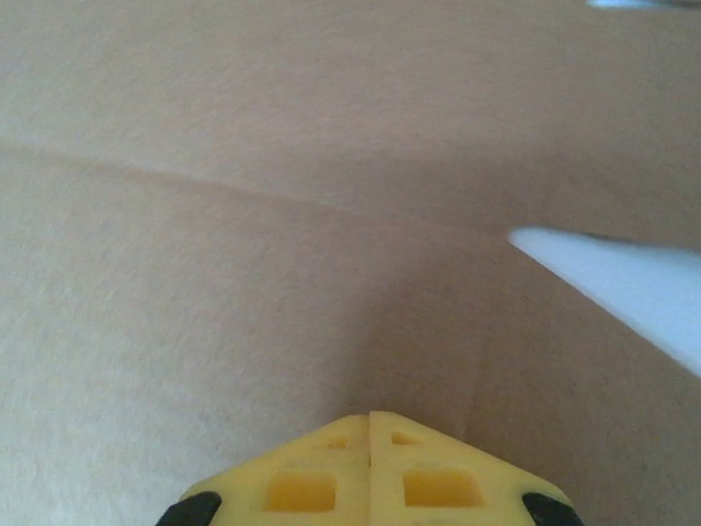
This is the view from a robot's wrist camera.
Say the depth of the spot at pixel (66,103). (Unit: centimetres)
11.2 centimetres
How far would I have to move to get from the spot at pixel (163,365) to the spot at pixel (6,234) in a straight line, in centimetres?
4.9 centimetres
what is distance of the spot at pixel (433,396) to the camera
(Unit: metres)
0.095 metres
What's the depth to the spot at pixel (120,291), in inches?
4.2 inches
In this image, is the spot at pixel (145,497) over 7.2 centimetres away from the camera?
Yep
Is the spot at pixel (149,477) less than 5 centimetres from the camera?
Nope
